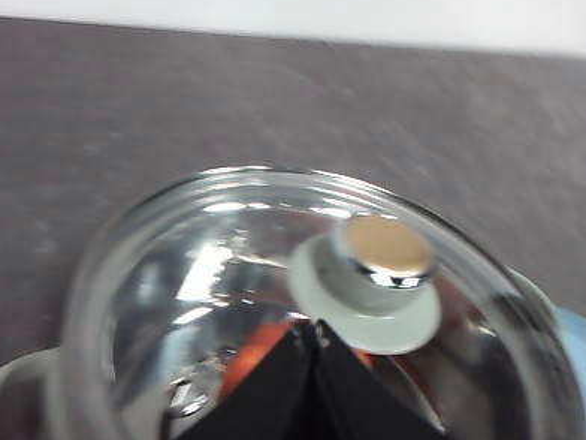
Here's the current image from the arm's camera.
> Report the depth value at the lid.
~11.1 inches
